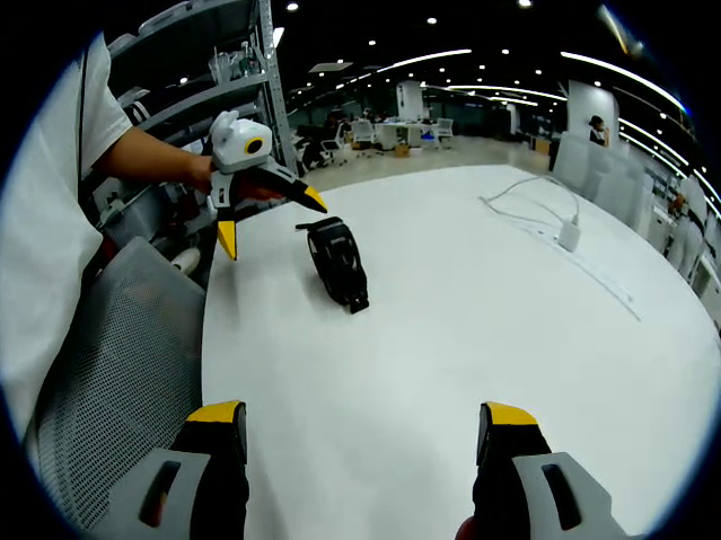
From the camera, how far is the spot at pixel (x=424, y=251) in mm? 347
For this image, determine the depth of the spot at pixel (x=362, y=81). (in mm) 4111
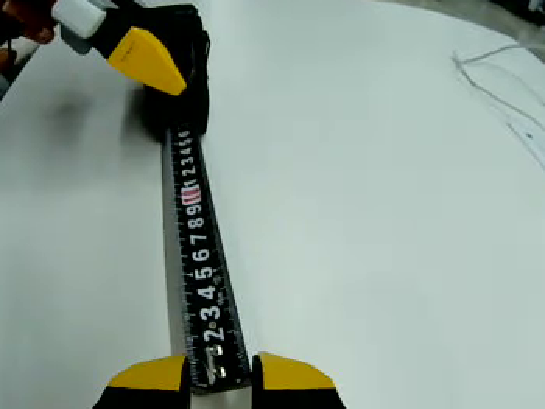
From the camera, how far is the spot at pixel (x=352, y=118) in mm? 266
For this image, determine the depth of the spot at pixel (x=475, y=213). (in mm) 217
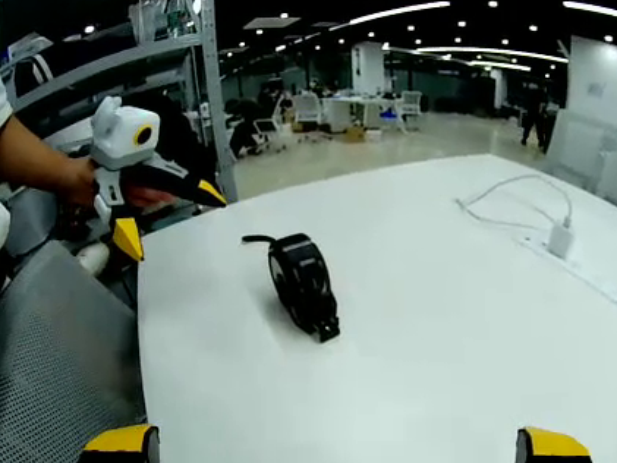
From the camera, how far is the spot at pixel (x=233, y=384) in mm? 254
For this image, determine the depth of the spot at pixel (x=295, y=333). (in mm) 308
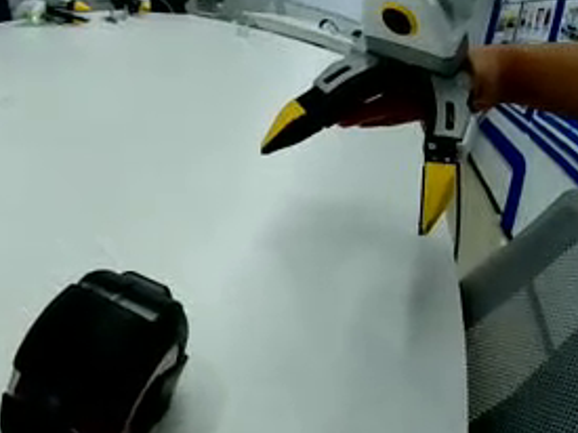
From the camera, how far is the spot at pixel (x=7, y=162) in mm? 350
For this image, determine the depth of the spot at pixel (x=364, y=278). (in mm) 365
